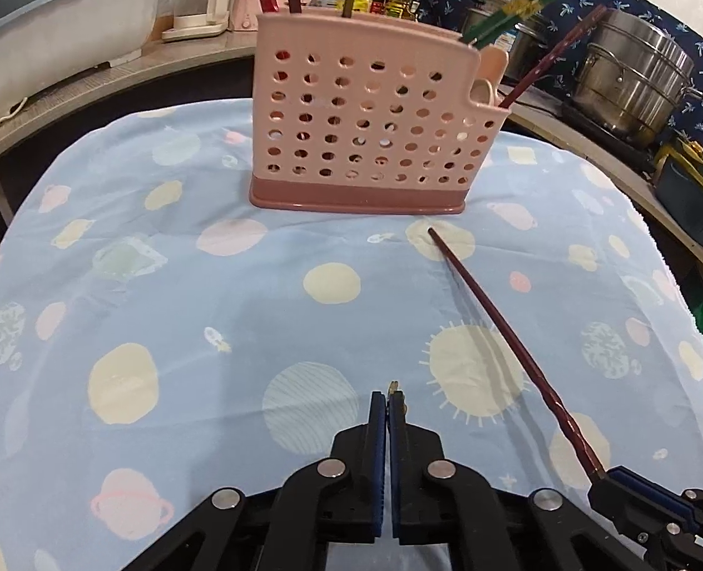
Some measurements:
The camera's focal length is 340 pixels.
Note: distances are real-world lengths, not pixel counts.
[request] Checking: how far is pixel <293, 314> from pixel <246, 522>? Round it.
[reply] 14cm.
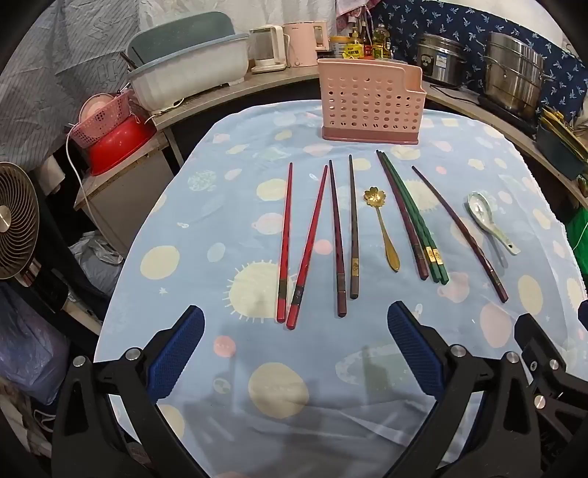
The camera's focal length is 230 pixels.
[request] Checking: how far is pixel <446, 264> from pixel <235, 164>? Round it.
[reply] 34cm.
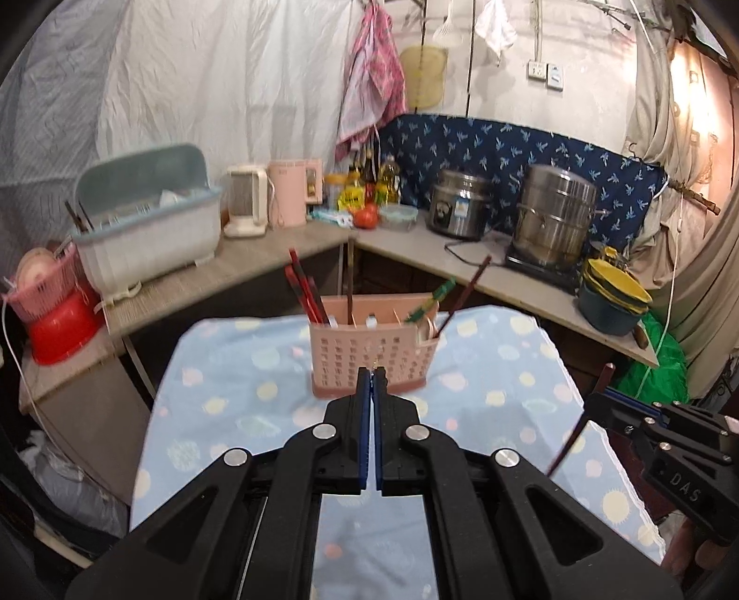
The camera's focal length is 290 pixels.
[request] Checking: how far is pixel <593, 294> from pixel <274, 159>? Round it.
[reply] 120cm.
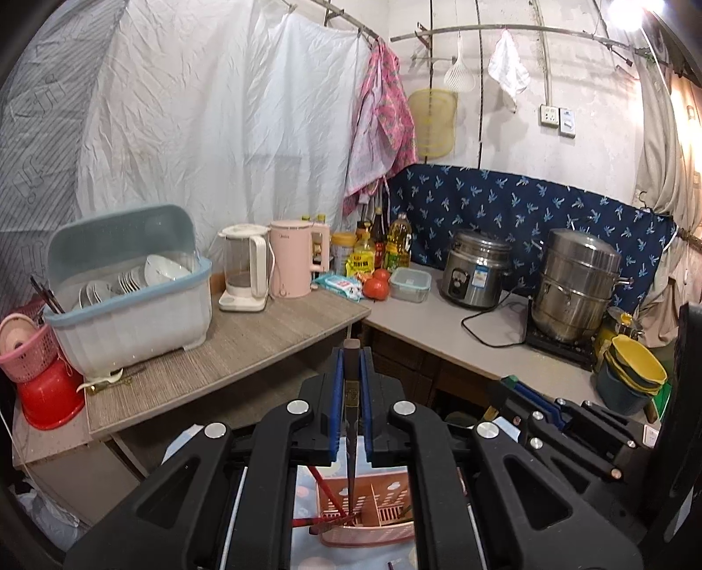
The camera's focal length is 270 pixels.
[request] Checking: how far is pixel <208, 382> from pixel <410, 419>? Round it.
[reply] 51cm.
